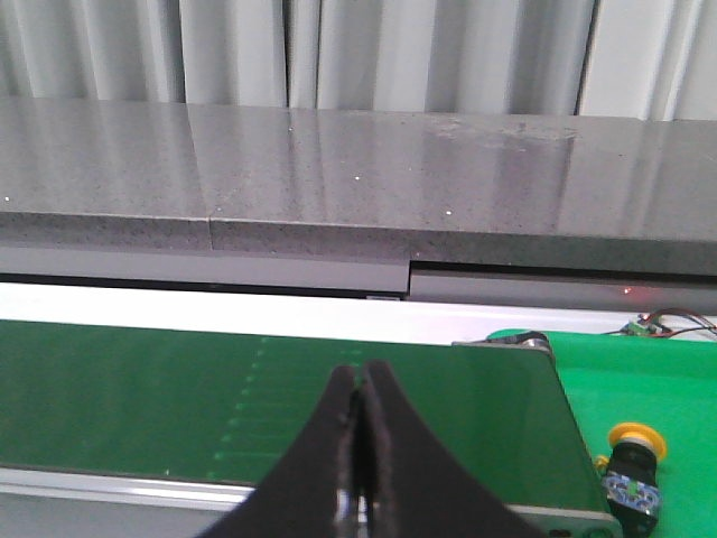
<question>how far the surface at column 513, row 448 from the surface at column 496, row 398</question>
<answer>approximately 1.8 inches</answer>
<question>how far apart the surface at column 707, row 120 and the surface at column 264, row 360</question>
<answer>approximately 43.1 inches</answer>
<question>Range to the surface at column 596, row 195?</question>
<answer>approximately 27.0 inches</answer>
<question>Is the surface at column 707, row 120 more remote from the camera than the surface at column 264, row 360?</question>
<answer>yes</answer>
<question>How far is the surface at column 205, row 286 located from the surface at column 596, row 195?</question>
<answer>approximately 19.2 inches</answer>
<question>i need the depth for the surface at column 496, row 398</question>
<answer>approximately 15.2 inches</answer>
